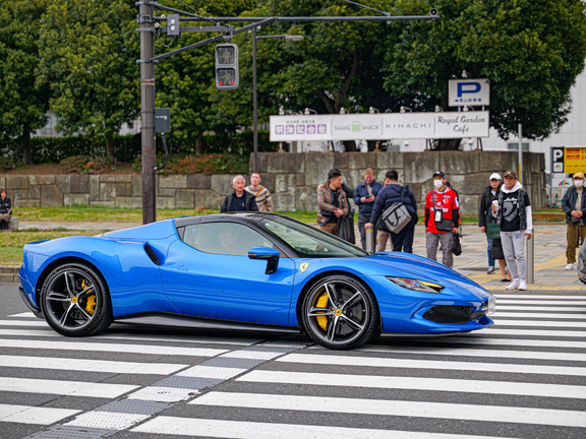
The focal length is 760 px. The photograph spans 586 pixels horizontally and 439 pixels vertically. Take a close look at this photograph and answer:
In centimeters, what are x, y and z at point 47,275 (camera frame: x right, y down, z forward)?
(-241, 55, 739)

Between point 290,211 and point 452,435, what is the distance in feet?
92.8

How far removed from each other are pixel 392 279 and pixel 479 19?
24733 millimetres

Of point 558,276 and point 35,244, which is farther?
point 558,276

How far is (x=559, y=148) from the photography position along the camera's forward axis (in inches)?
1389

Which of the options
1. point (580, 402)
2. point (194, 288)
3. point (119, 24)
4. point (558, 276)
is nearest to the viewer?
point (580, 402)

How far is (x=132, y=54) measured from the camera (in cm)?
3639

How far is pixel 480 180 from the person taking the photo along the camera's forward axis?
99.9 ft

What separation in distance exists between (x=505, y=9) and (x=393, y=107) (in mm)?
6981

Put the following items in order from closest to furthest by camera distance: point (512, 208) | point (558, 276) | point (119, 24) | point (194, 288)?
point (194, 288) < point (512, 208) < point (558, 276) < point (119, 24)

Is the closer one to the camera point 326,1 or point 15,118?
point 326,1

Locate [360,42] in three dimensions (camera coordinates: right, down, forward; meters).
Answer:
(2.77, -7.28, 31.04)

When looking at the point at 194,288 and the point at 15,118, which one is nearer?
the point at 194,288

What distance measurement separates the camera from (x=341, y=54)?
103 feet

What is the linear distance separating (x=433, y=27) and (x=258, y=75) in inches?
310

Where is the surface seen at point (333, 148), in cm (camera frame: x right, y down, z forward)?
(178, -313, 3348)

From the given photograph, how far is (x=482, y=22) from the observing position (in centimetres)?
2858

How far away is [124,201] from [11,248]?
1909 cm

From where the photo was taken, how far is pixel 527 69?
2892 cm

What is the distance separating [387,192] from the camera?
12.1 m

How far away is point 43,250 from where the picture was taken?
7437 mm

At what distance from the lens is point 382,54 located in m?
32.5

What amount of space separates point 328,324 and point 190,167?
29.5 m
